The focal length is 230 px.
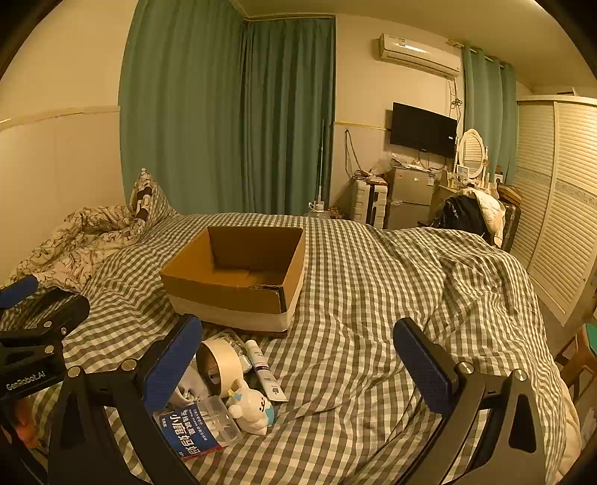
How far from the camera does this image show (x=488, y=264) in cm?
42.6

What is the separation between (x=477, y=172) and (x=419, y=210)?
0.953 m

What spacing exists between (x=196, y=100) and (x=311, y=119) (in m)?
1.190

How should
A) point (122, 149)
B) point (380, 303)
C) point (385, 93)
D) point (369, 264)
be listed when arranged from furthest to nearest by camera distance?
point (385, 93), point (122, 149), point (369, 264), point (380, 303)

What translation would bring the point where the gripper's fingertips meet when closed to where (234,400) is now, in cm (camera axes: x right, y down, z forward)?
(-6.9, 12.3, 7.1)

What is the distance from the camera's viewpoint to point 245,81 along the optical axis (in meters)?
1.843

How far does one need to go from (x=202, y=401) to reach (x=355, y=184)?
1946 millimetres

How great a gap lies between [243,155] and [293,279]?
215.6 centimetres

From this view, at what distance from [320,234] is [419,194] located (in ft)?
5.115

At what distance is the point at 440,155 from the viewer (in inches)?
73.81

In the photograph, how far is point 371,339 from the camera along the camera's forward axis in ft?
1.159

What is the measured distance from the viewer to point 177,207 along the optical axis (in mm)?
1267

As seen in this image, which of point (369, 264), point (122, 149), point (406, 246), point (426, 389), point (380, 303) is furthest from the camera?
point (122, 149)

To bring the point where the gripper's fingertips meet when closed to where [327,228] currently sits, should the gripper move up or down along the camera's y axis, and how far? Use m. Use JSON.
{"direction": "up", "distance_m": 0.104}

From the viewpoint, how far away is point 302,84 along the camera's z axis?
6.120 feet

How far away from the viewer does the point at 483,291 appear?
0.392 m

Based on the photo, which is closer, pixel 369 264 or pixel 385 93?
pixel 369 264

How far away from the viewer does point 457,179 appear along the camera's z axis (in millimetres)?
1811

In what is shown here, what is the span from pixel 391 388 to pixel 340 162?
2177mm

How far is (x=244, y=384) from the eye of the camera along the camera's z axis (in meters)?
0.226

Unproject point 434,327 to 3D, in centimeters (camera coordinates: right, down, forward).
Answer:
(25.2, 14.3, 35.7)

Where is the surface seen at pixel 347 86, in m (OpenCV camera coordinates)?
(0.481, -1.607, 1.810)

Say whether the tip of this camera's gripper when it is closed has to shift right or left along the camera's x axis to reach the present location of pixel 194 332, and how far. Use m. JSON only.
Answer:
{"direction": "left", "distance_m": 0.049}

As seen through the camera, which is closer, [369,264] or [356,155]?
[369,264]

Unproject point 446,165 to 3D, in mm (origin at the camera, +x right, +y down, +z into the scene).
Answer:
(1545, -884, 1930)

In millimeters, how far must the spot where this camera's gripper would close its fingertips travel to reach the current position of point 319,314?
285

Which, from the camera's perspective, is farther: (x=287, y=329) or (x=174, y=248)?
(x=174, y=248)
